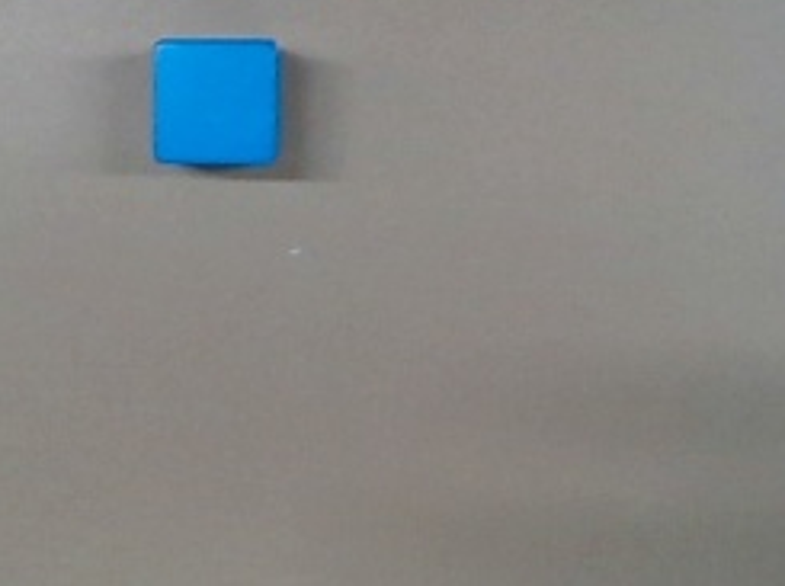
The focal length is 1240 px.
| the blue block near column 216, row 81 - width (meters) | 0.05 |
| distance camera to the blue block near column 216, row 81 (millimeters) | 493 |
